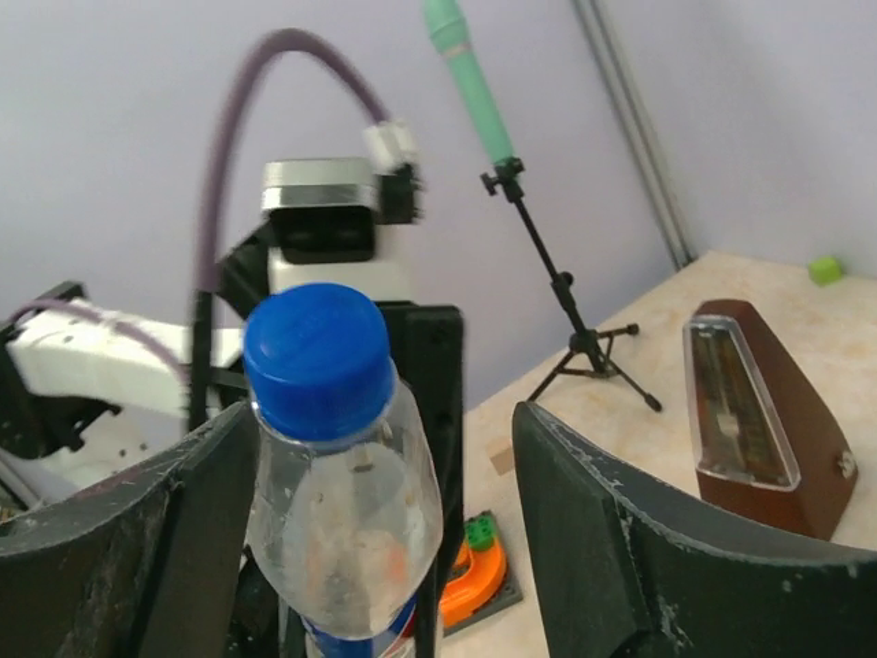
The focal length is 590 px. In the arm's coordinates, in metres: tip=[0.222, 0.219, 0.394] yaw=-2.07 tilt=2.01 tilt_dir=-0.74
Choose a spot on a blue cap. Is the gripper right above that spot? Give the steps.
Blue cap: pixel (315, 348)
Spot straight below the gripper: (408, 450)
Error right in the image ≈ 0.001 m
Error up in the image ≈ -0.022 m (measured in the arm's xy plane; from this camera angle, the point appears above the landing spot)
Image right, in the arm's axes = (cos(yaw), sin(yaw)) = (cos(-2.07), sin(-2.07)) = (-0.479, -0.878)
Image up, in the arm's axes = (-sin(yaw), cos(yaw)) = (0.878, -0.479)
Move = error right · image right + error up · image up = 0.001 · (-0.479, -0.878) + (-0.022) · (0.878, -0.479) = (-0.020, 0.010) m
Goal = tip + move = (0.222, 0.219) + (-0.020, 0.010) = (0.202, 0.229) m
Length of the move = √((-0.020)² + 0.010²) = 0.022 m
Lined up (within 0.02 m)? 0.022 ≥ 0.02, so no
